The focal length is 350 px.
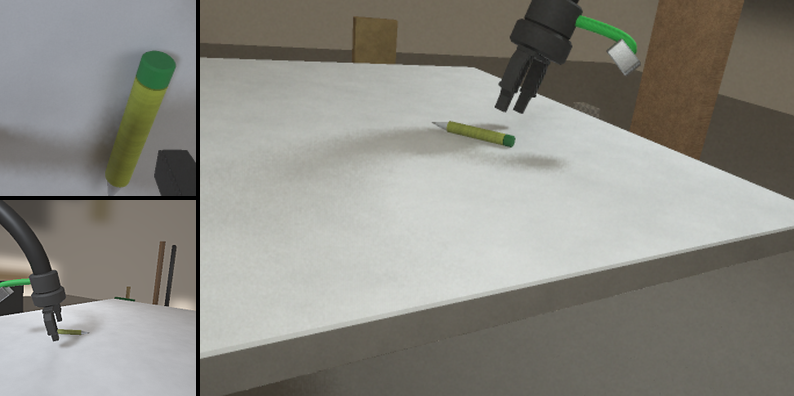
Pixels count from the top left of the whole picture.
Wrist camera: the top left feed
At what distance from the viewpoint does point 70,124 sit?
0.17 metres

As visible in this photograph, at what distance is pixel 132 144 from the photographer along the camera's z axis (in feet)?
0.58

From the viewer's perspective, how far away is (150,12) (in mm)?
140

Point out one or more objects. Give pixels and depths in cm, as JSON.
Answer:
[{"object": "marker", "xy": [138, 117], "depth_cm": 16.5}]

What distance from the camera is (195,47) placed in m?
0.16
